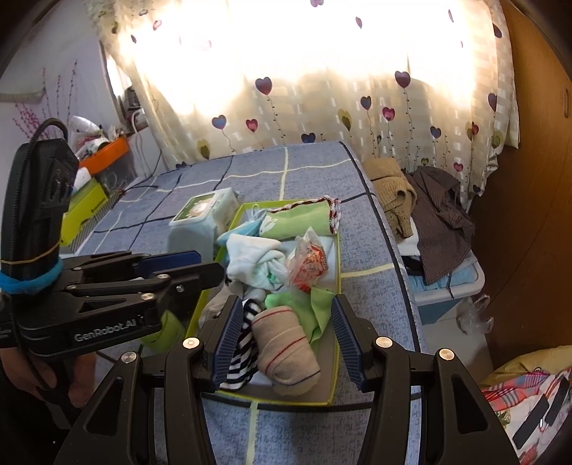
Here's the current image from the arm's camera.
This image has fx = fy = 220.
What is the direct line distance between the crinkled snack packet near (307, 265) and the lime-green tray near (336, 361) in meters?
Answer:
0.096 m
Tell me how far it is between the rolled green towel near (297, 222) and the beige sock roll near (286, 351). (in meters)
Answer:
0.168 m
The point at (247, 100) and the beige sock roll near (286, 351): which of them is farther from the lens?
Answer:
The point at (247, 100)
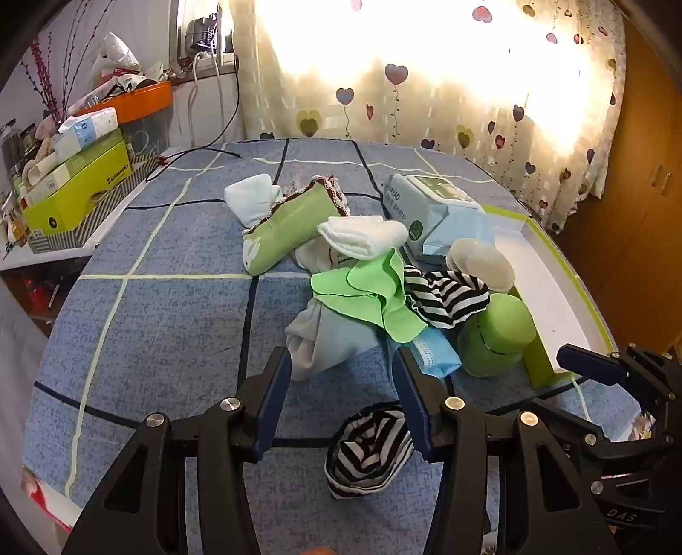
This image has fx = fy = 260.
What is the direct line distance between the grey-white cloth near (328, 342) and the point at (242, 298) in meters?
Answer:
0.109 m
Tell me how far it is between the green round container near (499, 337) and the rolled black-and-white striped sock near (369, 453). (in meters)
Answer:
0.120 m
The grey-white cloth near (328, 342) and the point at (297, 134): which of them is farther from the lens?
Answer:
The point at (297, 134)
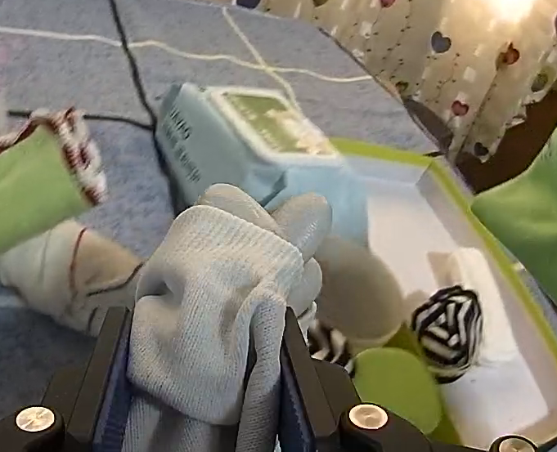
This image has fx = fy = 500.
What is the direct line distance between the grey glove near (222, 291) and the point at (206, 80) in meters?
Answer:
0.400 m
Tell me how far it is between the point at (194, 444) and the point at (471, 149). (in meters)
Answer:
1.170 m
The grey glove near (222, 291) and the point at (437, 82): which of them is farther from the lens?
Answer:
The point at (437, 82)
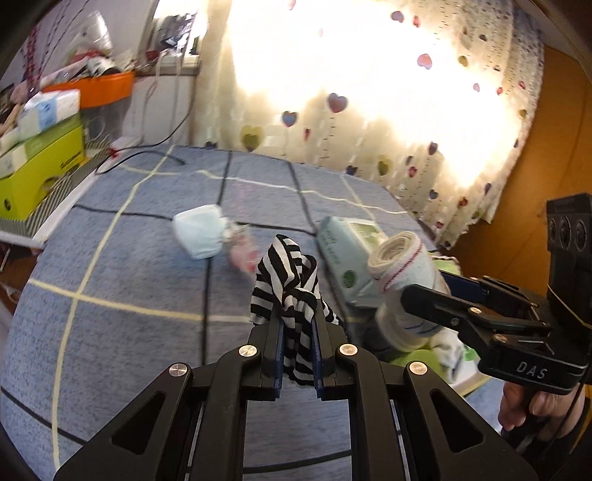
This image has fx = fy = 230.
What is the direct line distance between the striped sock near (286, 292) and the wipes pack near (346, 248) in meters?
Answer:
0.212 m
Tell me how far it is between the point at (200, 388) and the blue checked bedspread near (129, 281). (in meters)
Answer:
0.219 m
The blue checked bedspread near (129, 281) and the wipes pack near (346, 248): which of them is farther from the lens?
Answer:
The wipes pack
